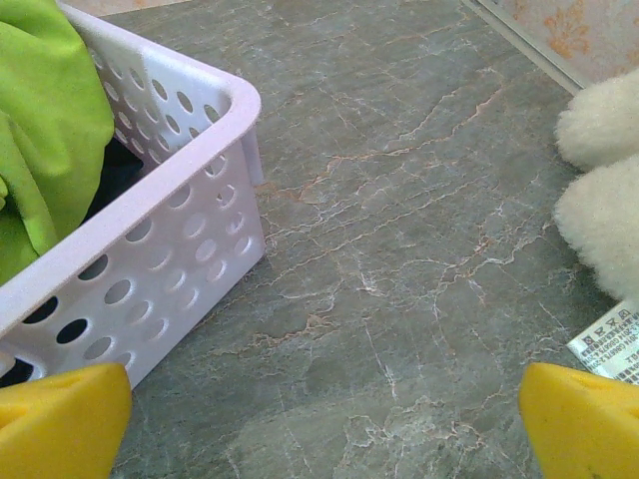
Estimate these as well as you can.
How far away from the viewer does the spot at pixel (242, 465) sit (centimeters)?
Close to 13.1 centimeters.
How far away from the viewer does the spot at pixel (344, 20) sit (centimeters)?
Close to 31.6 centimeters.
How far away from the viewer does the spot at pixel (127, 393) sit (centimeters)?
Close to 9.3 centimeters.
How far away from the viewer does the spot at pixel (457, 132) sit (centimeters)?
Close to 22.7 centimeters.
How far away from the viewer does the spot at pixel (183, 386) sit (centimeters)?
Close to 14.7 centimeters.
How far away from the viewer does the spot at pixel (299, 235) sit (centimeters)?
Close to 18.8 centimeters.
